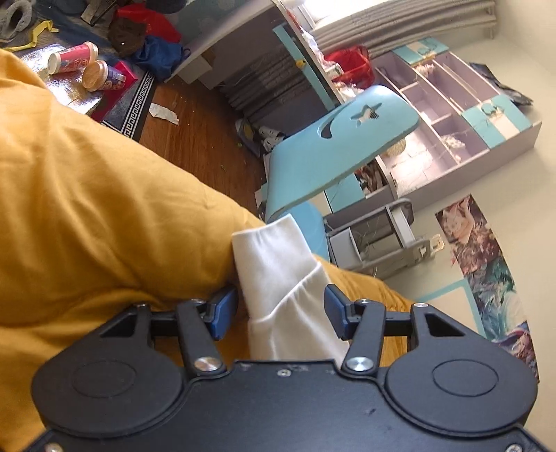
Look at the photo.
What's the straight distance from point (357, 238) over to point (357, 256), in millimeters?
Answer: 148 mm.
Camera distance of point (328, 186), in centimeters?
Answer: 49.9 cm.
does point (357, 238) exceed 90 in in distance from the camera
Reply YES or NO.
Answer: NO.
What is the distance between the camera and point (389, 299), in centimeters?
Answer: 61.9 cm.
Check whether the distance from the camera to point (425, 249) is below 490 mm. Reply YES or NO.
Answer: NO.
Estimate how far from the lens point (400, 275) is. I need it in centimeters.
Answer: 129.4 cm.
